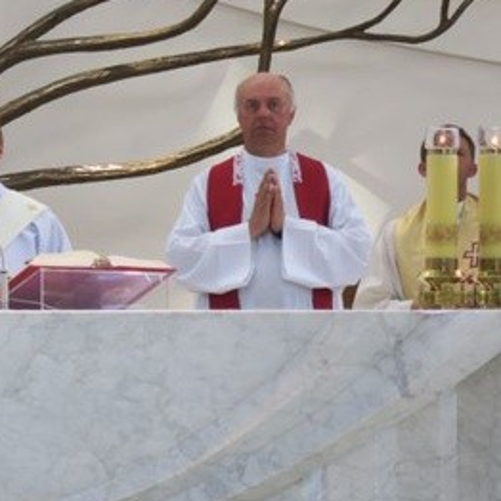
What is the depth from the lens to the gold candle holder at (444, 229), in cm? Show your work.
Edge pixels: (447, 126), (438, 308)
Physical size parallel to the image plane ≈ 39.7 cm
Apparent size = √((447 - 438)² + (308 - 126)²) = 182 px
Focal length ≈ 4640 px
Distance = focal length · physical size / apparent size = 4640 · 39.7 / 182 = 1012.1 cm
